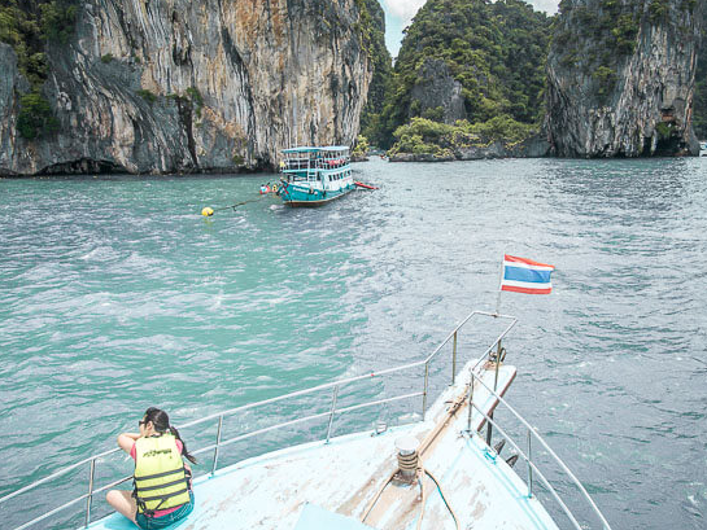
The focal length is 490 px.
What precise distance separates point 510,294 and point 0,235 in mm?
21397

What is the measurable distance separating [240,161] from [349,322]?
4088 cm

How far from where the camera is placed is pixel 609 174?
4736 cm

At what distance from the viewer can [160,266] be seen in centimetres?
1697

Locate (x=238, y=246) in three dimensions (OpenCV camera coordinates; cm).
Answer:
(-481, -72, 2014)

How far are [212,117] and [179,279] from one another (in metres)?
35.5

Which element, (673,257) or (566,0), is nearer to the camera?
(673,257)

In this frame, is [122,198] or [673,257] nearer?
[673,257]

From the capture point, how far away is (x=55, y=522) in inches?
242

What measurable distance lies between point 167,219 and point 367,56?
4651 cm

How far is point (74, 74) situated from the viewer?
4357 centimetres

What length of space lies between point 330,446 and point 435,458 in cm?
125

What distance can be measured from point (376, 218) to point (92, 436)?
21089 millimetres

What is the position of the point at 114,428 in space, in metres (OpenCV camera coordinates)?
(-3.97, 2.72, 7.85)

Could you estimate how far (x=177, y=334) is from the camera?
11334 millimetres

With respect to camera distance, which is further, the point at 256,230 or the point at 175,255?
the point at 256,230

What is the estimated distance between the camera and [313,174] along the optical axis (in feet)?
109

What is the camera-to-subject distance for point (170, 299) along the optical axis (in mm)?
13616

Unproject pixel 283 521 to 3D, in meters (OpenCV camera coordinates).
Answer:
(-0.68, 2.46, 4.54)

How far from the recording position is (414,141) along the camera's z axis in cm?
7740

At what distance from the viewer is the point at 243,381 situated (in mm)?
9304

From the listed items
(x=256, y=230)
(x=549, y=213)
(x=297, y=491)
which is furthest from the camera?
(x=549, y=213)

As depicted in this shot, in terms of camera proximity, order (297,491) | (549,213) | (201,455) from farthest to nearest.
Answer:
1. (549,213)
2. (201,455)
3. (297,491)
